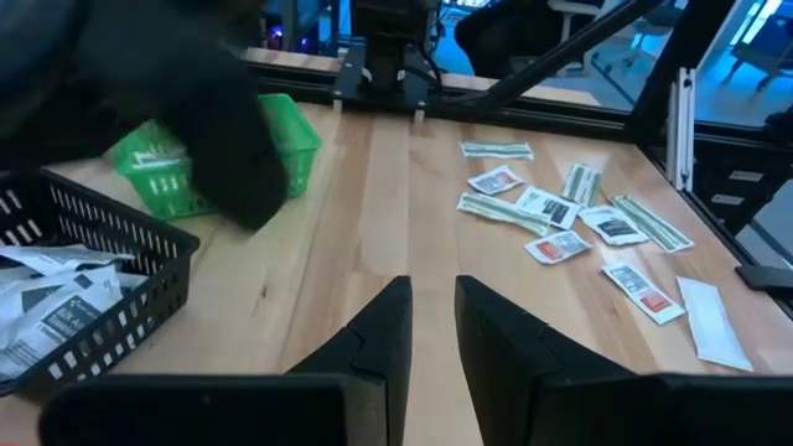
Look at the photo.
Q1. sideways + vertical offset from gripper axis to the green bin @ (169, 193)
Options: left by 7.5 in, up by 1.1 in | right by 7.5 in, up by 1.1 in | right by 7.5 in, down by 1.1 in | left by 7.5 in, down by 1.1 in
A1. left by 7.5 in, down by 1.1 in

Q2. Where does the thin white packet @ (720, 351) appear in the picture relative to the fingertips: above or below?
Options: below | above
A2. below

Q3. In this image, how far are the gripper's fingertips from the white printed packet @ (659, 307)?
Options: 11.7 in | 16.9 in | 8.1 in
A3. 11.7 in

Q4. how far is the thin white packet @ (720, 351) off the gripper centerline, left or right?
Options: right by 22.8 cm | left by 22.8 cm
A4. right by 22.8 cm

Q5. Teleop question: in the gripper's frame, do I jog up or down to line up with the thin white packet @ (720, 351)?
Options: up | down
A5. down

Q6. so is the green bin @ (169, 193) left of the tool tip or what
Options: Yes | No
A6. Yes

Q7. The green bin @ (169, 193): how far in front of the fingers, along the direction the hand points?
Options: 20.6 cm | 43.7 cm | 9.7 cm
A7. 20.6 cm

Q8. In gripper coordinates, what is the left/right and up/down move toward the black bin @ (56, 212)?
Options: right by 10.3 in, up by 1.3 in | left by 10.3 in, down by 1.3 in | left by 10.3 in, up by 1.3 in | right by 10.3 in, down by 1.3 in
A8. left by 10.3 in, down by 1.3 in

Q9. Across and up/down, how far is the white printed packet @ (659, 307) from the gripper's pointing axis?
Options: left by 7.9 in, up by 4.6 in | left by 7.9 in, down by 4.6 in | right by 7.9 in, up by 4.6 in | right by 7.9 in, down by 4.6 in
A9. right by 7.9 in, down by 4.6 in

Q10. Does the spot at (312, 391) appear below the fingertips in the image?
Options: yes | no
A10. yes

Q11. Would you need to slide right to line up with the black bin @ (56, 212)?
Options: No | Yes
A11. No

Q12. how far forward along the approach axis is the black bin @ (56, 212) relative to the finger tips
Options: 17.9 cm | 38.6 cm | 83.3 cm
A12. 17.9 cm

